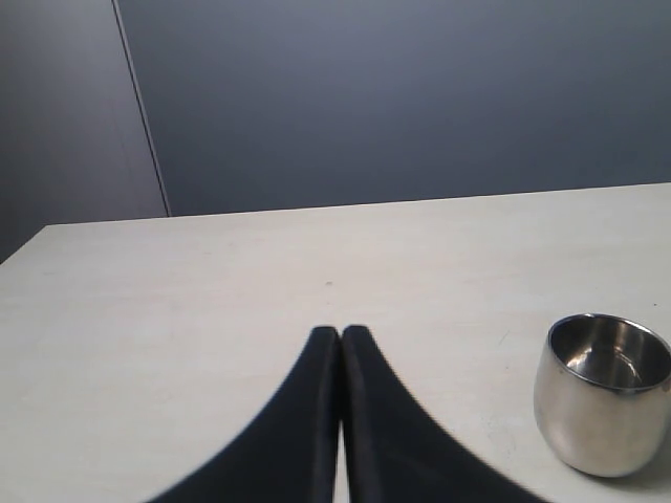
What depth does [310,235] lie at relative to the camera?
66.9cm

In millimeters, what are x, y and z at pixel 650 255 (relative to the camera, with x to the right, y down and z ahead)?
(349, 30, 574)

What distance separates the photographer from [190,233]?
70.1 centimetres

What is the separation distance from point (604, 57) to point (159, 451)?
889mm

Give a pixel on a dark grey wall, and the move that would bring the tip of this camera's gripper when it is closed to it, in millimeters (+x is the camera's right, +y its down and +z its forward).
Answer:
(399, 95), offset (115, -265, 790)

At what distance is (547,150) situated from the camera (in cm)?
95.2

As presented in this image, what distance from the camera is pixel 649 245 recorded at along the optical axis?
592mm

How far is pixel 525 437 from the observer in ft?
1.185

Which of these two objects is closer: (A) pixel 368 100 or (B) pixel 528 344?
(B) pixel 528 344

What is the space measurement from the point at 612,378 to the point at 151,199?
857mm

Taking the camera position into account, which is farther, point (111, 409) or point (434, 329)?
point (434, 329)

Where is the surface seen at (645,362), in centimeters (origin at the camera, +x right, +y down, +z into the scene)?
(20.8, 8.9, 34.8)

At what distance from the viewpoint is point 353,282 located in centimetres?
55.9

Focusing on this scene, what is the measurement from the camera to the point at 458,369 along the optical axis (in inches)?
16.80

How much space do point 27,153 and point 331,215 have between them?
62.1 centimetres

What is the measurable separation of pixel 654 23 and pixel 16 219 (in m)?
1.193

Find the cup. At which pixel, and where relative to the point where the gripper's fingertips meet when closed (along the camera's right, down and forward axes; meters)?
(606, 394), offset (0.155, 0.064, 0.180)

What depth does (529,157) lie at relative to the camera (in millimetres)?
962

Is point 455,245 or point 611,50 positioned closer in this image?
point 455,245
